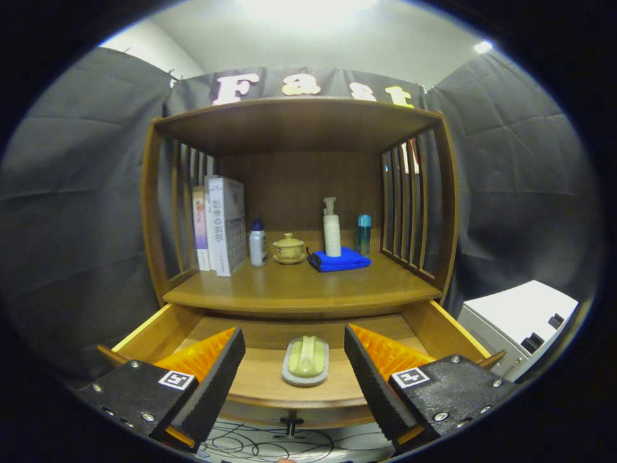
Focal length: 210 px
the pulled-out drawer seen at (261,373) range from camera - 264mm.
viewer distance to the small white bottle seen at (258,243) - 511mm.
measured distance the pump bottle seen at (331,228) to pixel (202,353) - 497mm.
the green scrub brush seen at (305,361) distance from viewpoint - 260mm.
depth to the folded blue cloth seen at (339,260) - 505mm.
